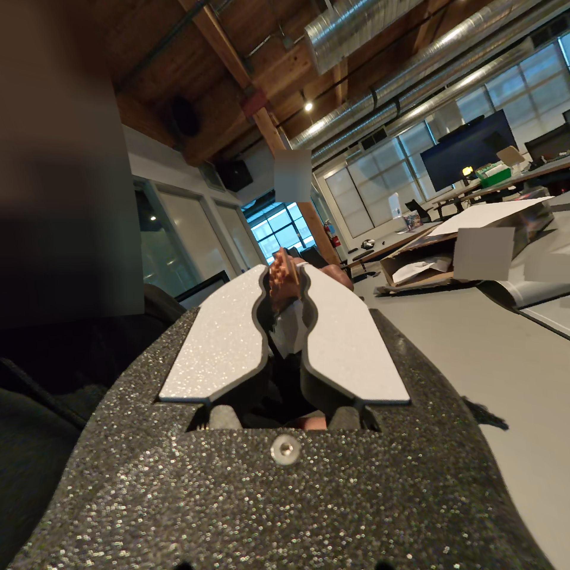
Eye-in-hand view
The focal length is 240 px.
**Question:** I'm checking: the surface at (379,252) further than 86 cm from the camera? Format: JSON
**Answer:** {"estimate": true}

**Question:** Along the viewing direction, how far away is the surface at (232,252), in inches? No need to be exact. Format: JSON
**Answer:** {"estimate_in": 139}

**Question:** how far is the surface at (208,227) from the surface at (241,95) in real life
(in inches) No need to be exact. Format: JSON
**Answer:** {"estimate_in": 68}

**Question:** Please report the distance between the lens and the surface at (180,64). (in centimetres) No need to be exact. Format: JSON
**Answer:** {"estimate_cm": 259}

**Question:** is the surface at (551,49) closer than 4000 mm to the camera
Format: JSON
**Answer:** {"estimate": false}

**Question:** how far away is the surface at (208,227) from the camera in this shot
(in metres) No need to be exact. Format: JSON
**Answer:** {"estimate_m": 3.38}

